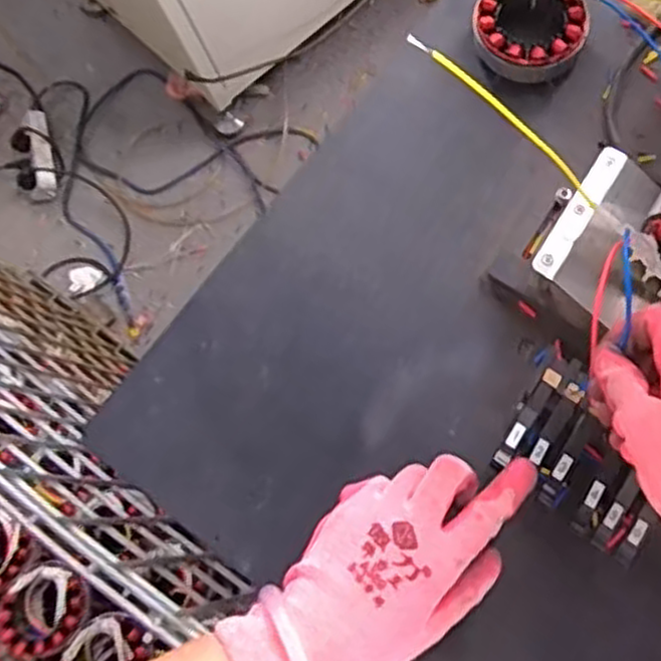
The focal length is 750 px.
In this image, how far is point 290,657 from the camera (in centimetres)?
40.0

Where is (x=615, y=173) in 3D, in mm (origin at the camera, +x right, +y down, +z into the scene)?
(184, -101, 455)

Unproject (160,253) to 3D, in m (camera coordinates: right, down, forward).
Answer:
(-0.300, -0.156, 1.464)

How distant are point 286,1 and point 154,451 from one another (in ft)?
3.25

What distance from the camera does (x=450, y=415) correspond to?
50.6 cm

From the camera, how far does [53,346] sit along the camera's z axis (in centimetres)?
104.5

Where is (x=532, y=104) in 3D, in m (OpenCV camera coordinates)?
(0.156, -0.174, 0.546)

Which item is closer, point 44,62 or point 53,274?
point 53,274

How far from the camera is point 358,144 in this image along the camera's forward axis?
0.57 meters

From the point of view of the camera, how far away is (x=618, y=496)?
45.4 cm

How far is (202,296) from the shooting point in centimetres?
55.9

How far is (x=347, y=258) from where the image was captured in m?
0.55

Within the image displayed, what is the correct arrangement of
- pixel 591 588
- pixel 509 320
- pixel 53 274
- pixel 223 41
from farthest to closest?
pixel 53 274, pixel 223 41, pixel 509 320, pixel 591 588

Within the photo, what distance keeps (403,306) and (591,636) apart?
229 mm

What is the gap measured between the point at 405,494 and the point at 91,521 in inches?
8.55

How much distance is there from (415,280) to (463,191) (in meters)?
0.08

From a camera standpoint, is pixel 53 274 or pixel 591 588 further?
pixel 53 274

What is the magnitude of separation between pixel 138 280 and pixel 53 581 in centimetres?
64.4

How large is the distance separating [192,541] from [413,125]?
1.045 feet

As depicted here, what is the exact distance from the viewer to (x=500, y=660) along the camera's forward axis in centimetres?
47.1

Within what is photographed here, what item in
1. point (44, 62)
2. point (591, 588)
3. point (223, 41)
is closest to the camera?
point (591, 588)

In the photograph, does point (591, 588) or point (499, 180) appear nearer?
point (591, 588)

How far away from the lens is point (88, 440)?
1.772ft
